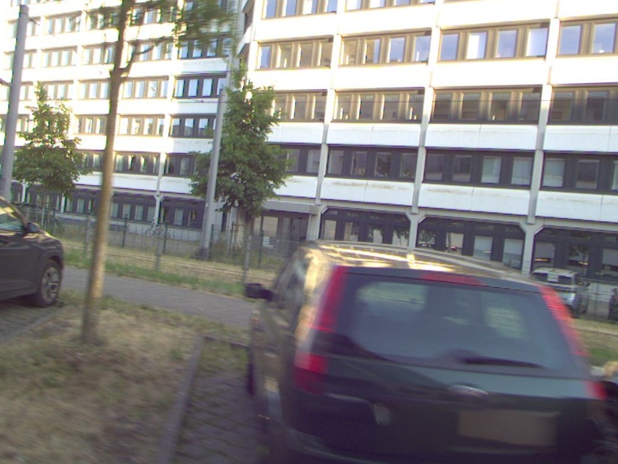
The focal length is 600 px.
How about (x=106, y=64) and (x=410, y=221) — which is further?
(x=410, y=221)

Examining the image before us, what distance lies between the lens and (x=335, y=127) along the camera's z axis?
35.7 m

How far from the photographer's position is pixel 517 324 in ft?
9.24

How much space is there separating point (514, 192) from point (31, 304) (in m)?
26.8

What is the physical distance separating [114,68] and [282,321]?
3.14 meters

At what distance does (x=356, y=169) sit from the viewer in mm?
39292

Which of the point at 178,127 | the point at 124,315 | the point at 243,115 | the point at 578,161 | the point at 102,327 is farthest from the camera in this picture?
the point at 178,127

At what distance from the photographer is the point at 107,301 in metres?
8.84

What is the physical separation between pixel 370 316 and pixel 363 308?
77 millimetres

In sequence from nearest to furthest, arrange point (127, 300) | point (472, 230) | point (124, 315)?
1. point (124, 315)
2. point (127, 300)
3. point (472, 230)

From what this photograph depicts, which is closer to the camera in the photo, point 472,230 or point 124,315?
point 124,315

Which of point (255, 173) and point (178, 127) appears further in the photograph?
point (178, 127)

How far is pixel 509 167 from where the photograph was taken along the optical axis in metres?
31.1

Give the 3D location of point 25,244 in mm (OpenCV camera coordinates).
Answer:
(-3679, 152, 7617)

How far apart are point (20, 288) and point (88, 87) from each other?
5278 cm

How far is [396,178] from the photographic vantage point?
34.0 metres

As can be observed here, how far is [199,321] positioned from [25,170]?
29.1 metres

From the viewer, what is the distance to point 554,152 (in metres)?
29.9

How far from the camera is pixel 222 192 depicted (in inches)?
1003

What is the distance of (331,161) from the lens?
120 ft

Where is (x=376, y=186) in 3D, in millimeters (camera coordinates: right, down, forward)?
(3821, -2487, 34129)

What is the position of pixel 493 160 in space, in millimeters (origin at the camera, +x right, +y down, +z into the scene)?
(9609, -3571, 31705)

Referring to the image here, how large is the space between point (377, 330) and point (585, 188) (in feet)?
112
